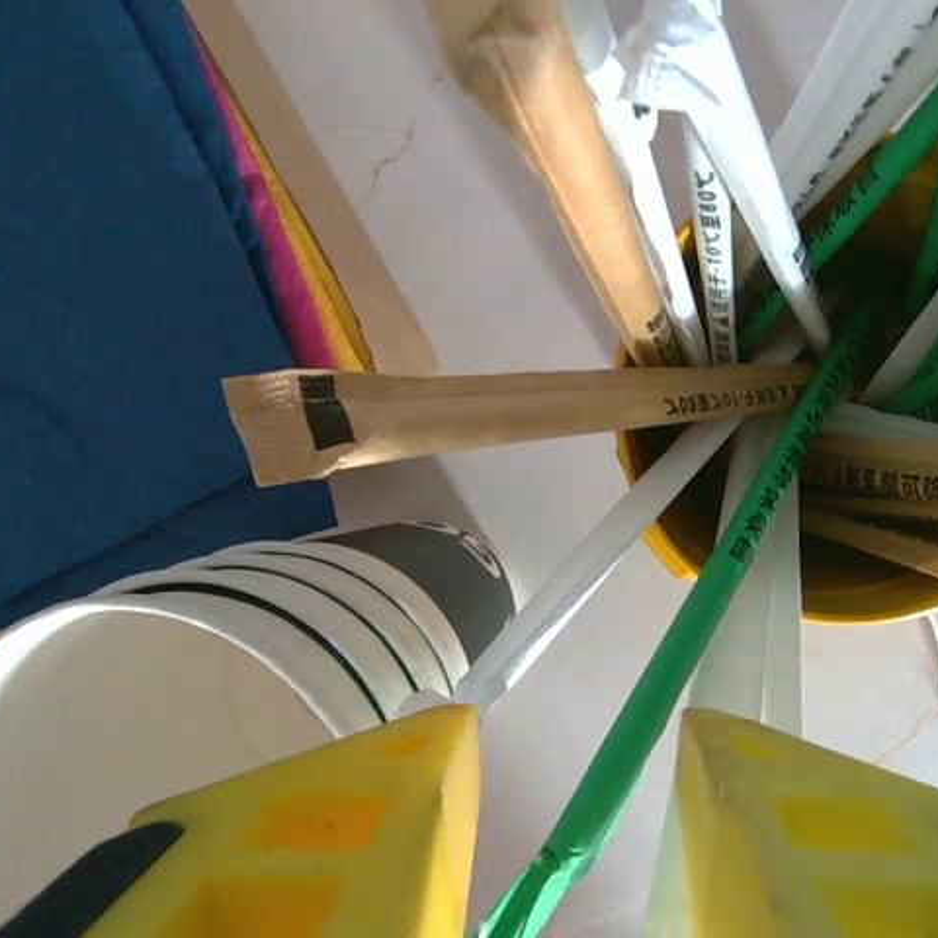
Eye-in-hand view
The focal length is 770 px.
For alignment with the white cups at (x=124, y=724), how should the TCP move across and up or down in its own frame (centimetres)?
The gripper should go 10.3 centimetres left and 5.7 centimetres down.

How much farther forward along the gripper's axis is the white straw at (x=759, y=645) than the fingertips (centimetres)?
Something like 3.9 centimetres.

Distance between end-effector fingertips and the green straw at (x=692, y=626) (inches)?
approx 1.1 inches

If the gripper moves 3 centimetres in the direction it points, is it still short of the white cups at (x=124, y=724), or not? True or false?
true

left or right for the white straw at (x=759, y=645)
Pretty sure it's right.

